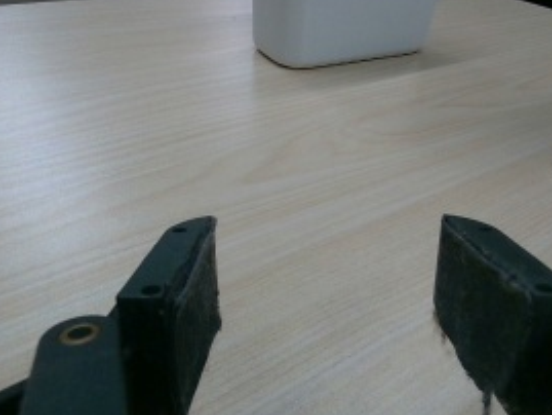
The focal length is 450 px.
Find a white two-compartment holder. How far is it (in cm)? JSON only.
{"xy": [337, 15], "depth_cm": 31.4}
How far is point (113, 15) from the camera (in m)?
0.41
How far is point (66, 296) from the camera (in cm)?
15.4
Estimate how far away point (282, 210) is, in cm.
20.1
